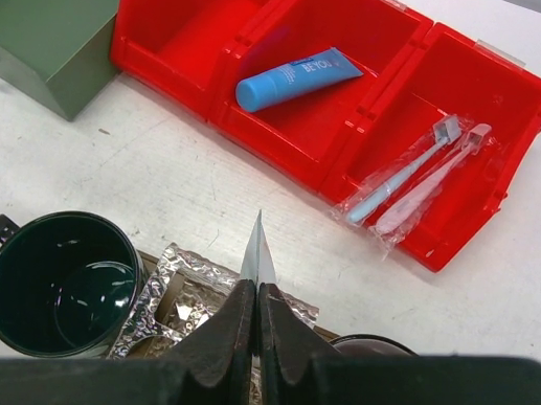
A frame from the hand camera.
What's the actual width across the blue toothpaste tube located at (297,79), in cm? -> ~2.9 cm
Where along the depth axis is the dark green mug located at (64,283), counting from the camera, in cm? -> ~30.9 cm
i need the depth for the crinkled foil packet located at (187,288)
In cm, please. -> ~24.2 cm
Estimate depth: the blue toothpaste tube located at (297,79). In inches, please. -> ~14.3 in
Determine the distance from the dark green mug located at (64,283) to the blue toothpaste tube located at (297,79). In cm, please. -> ~25.7 cm
